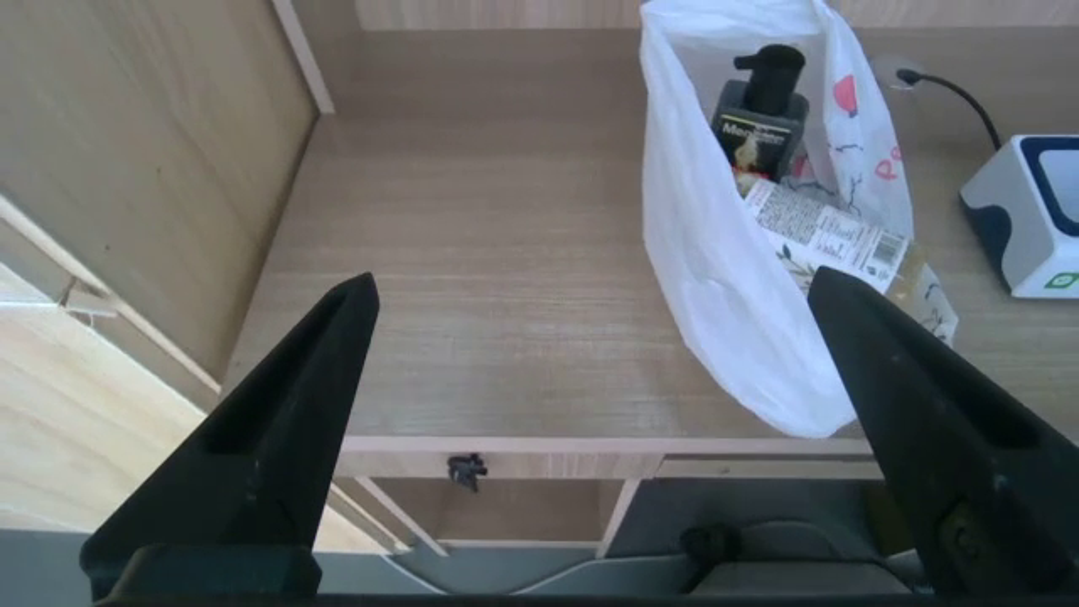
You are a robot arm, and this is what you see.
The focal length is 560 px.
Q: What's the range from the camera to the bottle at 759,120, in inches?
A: 15.6
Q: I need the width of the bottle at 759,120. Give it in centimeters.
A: 6.1
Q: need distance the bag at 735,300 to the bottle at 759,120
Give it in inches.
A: 6.5
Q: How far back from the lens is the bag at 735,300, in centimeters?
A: 30.7
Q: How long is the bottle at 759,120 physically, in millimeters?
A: 91
